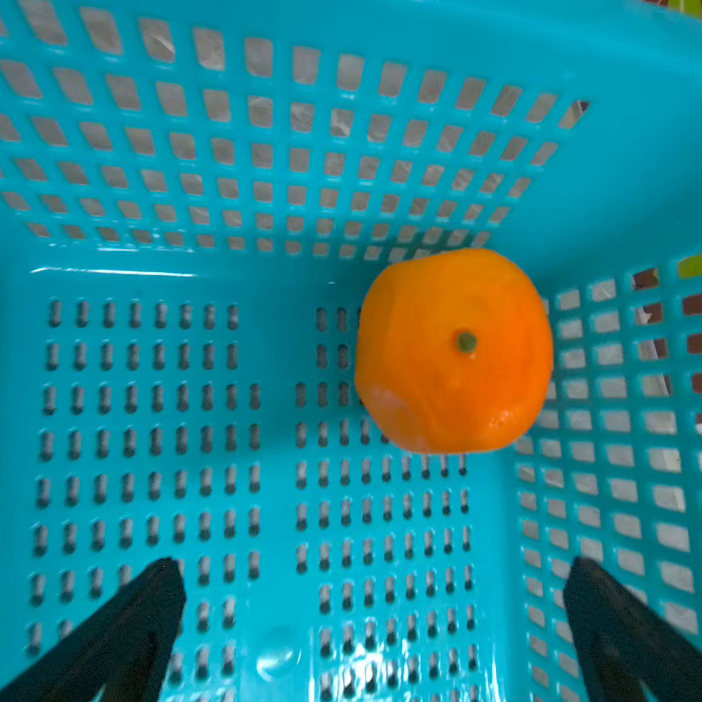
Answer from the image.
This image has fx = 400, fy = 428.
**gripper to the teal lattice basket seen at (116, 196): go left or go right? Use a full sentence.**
Horizontally, the teal lattice basket seen at (116, 196) is offset from the gripper to the left.

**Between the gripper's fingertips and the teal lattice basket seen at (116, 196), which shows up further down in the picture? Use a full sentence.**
The gripper's fingertips are further down in the picture.

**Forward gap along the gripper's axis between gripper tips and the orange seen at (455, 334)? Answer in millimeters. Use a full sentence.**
The approach depth from the fingertips to the orange seen at (455, 334) is about 57 millimeters.

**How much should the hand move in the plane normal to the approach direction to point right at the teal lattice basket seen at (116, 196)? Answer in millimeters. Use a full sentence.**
It's 81 millimeters left and 74 millimeters up in the gripper's frame.

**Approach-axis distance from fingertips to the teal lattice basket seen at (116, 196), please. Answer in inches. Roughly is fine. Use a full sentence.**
The axial distance from the jaws to the teal lattice basket seen at (116, 196) is 3 inches.

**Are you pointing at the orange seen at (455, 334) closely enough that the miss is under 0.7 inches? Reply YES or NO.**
NO

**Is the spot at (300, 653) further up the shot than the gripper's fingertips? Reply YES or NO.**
NO.

